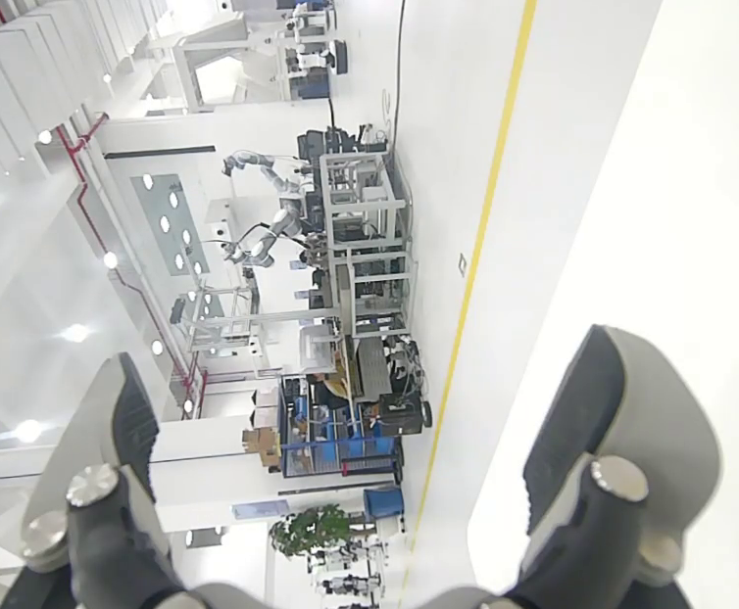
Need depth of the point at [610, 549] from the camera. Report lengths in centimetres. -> Approx. 6.7 cm
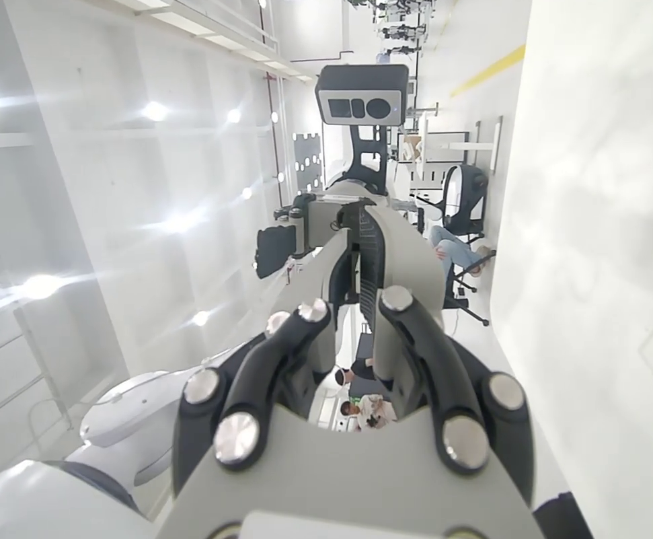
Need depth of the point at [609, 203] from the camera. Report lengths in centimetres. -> Approx. 21.1 cm
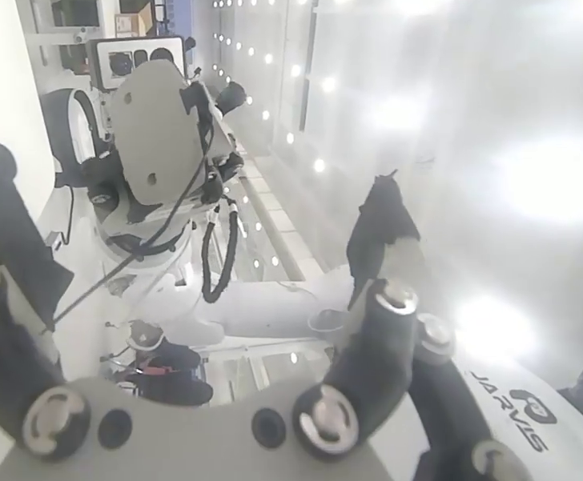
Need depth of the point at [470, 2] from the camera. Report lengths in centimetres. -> Approx. 309.8 cm
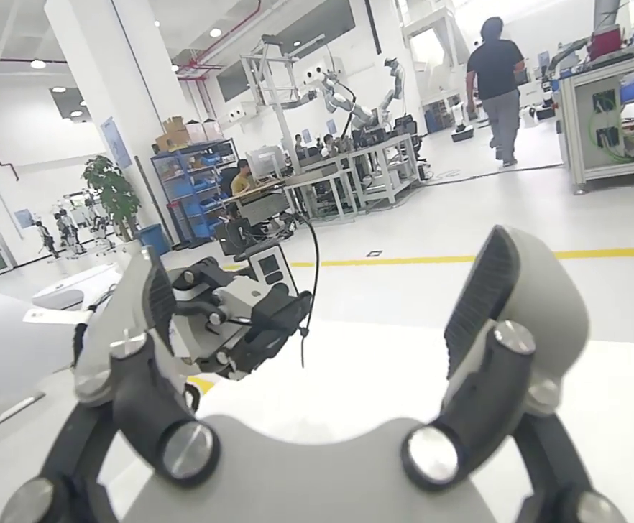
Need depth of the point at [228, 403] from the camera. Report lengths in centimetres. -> Approx. 50.1 cm
